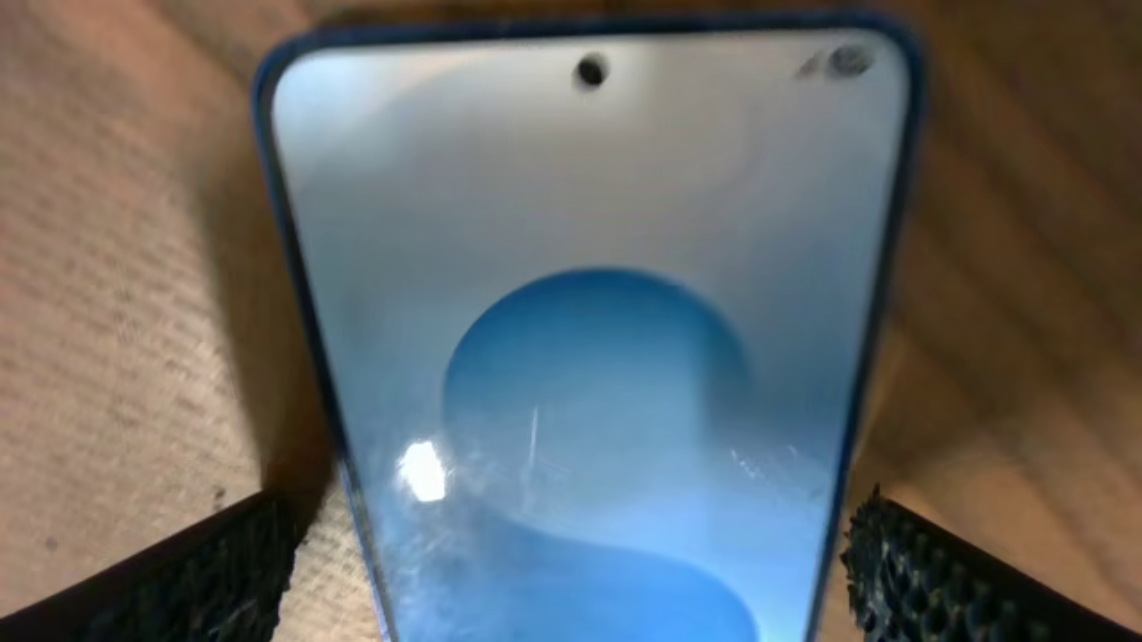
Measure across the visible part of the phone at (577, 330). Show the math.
Physical size: about 8.3 cm
Opposite edges: (309, 335), (875, 326)
Size in pixels = sqrt((875 - 309)^2 + (335 - 326)^2) = 566 px
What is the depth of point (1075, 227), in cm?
8.5
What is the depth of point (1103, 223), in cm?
8.5
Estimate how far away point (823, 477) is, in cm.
9.7
